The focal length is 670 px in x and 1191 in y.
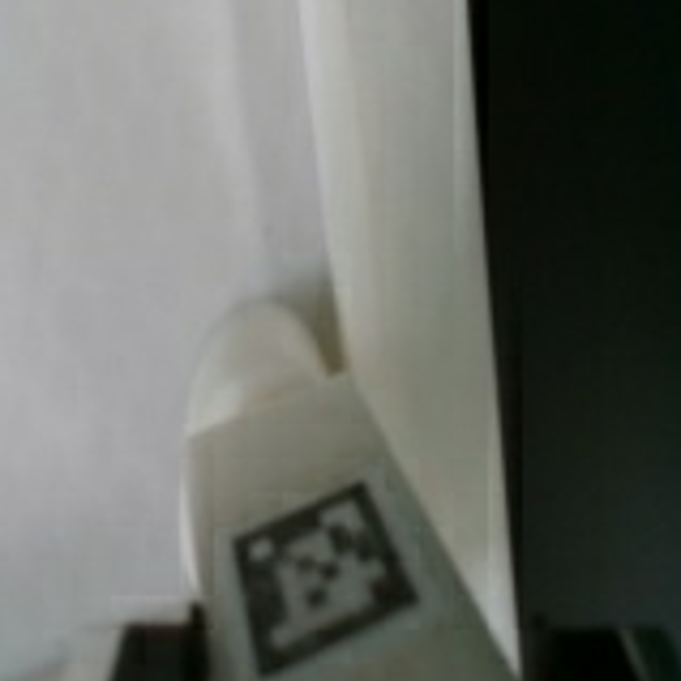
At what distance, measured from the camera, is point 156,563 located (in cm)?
15.4

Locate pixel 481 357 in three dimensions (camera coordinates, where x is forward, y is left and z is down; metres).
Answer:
(0.128, -0.027, 0.002)

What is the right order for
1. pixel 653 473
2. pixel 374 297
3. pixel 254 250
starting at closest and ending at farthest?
pixel 374 297 → pixel 254 250 → pixel 653 473

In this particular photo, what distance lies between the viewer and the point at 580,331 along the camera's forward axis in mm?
160

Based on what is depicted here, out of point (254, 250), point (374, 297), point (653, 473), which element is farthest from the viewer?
point (653, 473)

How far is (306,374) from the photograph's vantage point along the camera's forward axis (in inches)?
5.53

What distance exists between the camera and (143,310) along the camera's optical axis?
0.471 ft

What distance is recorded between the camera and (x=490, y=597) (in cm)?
13.7

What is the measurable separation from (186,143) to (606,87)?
0.301ft

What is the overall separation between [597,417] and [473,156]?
0.064 meters

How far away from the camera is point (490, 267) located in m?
0.154

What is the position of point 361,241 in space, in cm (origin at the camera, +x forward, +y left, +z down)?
(12.1, -0.4, -1.0)

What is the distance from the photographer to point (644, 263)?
0.159m

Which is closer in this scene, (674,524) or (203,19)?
(203,19)

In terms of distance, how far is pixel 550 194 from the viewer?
153 millimetres

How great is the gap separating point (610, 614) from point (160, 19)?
0.135m

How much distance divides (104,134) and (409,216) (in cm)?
6.3

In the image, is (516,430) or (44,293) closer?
(44,293)

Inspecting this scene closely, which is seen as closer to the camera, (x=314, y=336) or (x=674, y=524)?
(x=314, y=336)

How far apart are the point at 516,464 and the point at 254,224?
70 mm

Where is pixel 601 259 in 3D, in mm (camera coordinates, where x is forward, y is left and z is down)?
(158, -60, -11)

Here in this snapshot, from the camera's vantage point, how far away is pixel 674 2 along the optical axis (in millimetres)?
150

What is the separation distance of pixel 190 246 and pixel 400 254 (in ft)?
0.155
